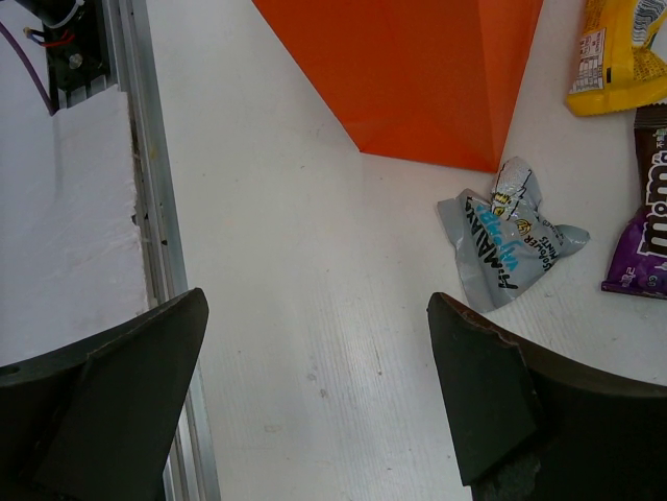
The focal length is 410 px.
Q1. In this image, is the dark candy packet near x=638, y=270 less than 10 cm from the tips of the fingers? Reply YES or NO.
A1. NO.

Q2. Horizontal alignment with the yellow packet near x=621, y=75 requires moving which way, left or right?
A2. Right.

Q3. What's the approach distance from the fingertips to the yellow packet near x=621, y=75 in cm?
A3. 17.8 cm.

